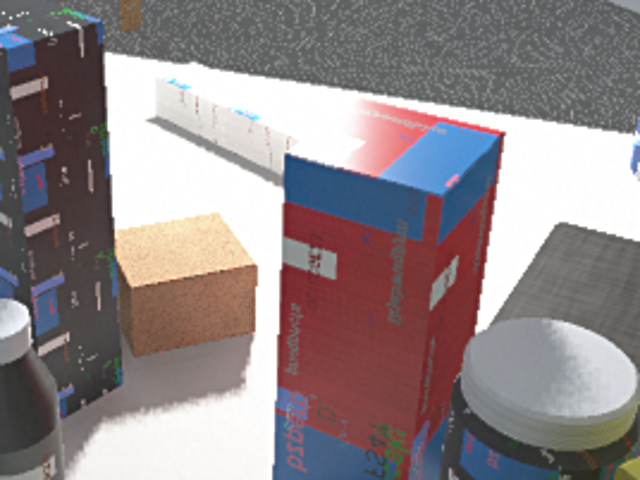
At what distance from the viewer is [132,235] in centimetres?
64.3

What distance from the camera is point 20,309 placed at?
429 millimetres

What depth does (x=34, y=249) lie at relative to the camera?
50.2 centimetres

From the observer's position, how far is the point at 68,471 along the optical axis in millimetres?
533

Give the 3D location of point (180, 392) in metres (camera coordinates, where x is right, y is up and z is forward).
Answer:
(-0.081, -0.089, 0.594)

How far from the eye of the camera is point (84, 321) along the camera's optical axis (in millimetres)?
550

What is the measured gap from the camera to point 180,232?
2.130 ft

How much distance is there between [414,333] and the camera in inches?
17.01

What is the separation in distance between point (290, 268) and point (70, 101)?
0.138 metres

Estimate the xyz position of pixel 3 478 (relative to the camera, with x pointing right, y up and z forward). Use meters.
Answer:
(-0.137, -0.104, 0.437)

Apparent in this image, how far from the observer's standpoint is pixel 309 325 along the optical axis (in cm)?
45.8
